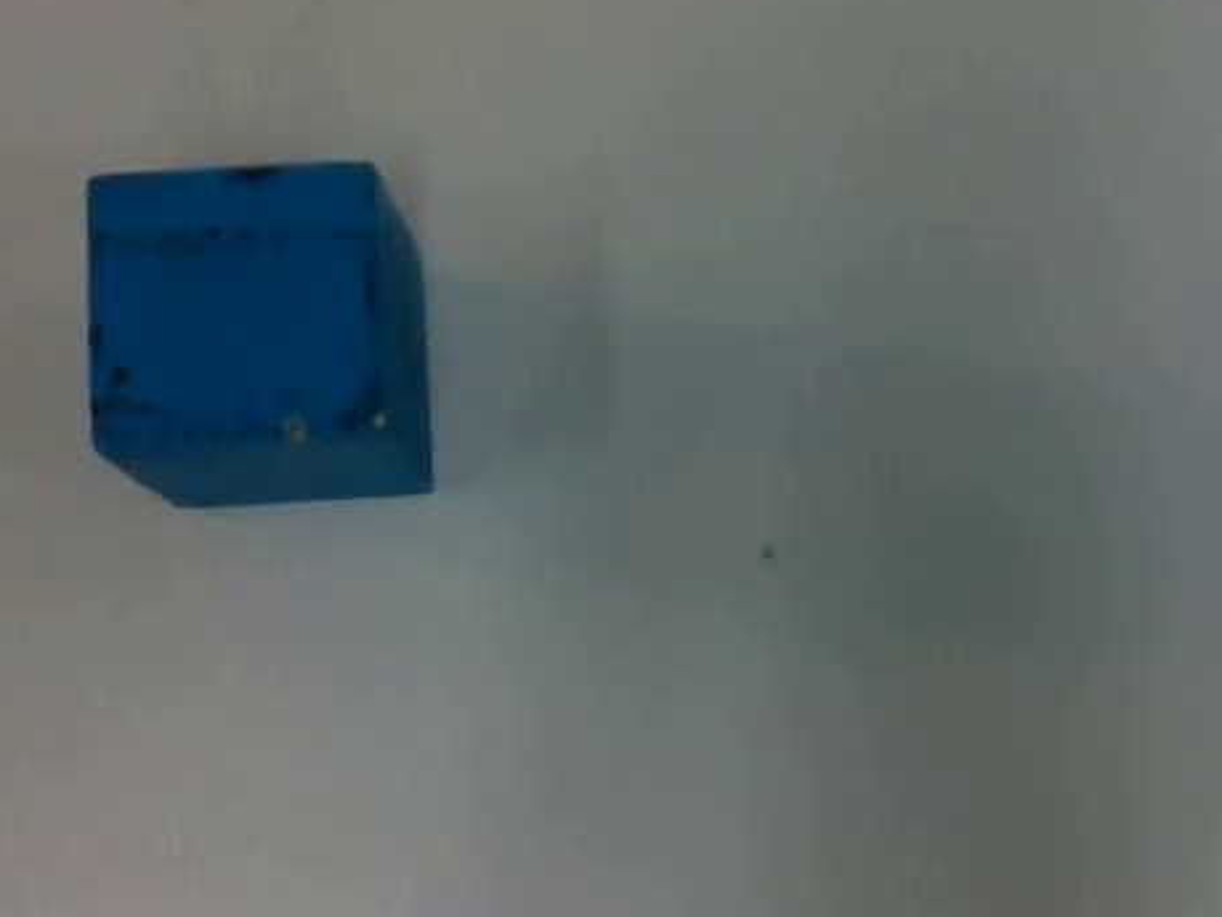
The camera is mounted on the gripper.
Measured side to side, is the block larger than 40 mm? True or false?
True
